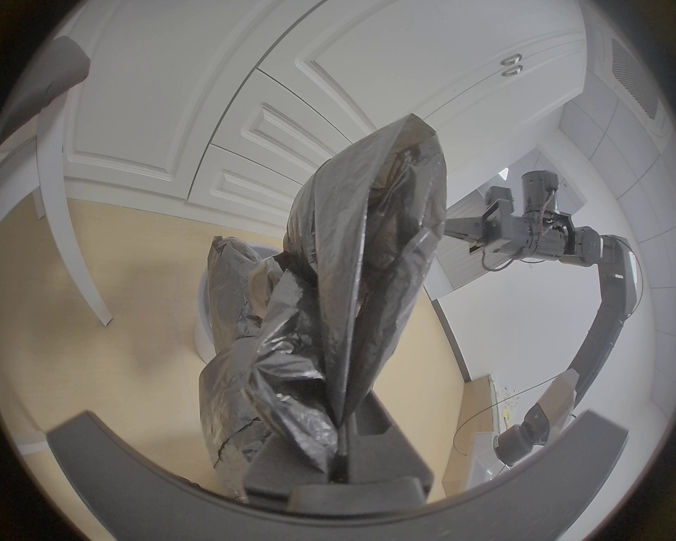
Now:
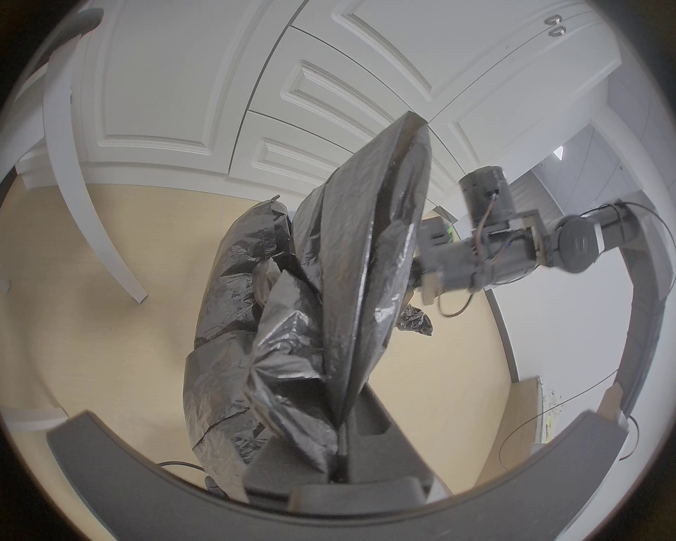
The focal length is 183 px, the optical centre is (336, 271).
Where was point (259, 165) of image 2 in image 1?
[217, 193]
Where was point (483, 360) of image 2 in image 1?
[433, 364]
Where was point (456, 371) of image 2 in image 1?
[405, 377]
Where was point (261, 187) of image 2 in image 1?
[217, 212]
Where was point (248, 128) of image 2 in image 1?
[209, 159]
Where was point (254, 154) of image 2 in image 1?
[212, 182]
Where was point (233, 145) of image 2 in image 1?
[194, 173]
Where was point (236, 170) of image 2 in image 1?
[194, 196]
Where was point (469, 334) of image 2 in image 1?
[417, 342]
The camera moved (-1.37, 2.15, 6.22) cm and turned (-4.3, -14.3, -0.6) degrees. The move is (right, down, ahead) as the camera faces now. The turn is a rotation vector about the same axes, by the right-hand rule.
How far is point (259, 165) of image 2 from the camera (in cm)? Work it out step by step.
In image 1: (217, 193)
Lens distortion: too large to triangulate
Depth by eye ≈ 40.4 cm
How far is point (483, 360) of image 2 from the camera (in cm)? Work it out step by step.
In image 1: (433, 364)
Lens distortion: too large to triangulate
Depth by eye ≈ 103.6 cm
